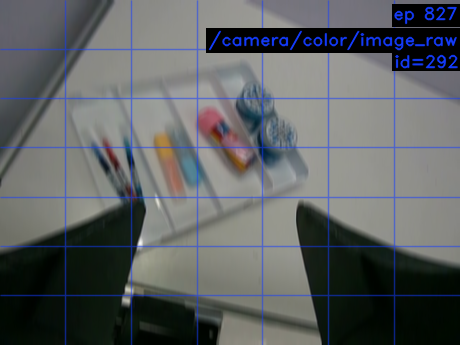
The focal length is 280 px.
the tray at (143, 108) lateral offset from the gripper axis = 0.150 m left.
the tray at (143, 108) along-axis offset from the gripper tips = 0.325 m.
